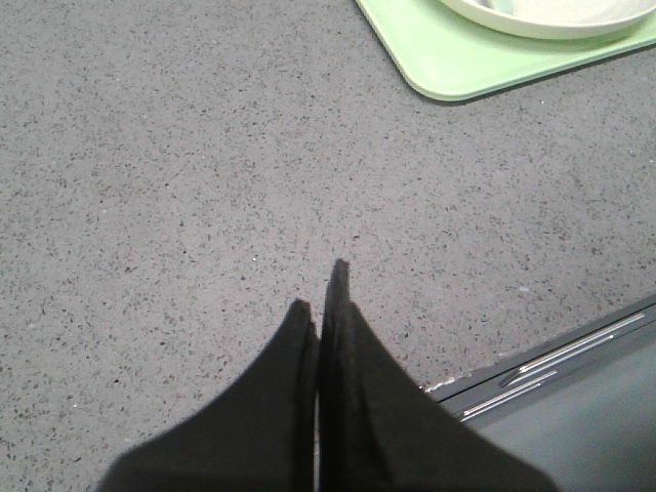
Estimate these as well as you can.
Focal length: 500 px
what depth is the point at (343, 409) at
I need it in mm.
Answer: 81 mm.
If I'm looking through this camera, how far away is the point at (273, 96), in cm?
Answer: 36.7 cm from the camera.
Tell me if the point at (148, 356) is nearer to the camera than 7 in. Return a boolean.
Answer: false
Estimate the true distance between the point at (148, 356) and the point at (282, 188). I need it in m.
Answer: It's about 0.128 m.
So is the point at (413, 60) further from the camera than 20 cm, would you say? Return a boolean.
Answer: true
